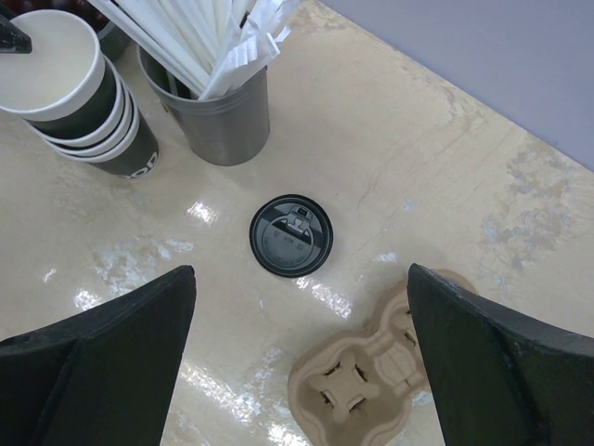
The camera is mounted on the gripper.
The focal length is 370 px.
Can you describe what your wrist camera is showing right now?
I'm looking down at a shiny, light beige surface with a round black cup lid near the middle. A stack of paper cups and a grey container full of white paper-wrapped sticks or straws are toward the upper left, and a brown molded cardboard cup carrier is at the lower right. My two dark gripper fingers reach in from the bottom left and right.
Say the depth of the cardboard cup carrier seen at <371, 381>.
38.1 cm.
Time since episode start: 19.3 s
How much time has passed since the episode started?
19.3 seconds have passed since the episode started.
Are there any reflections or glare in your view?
Yes, bright patches of light reflect off the glossy surface.
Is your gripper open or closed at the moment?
It's open.
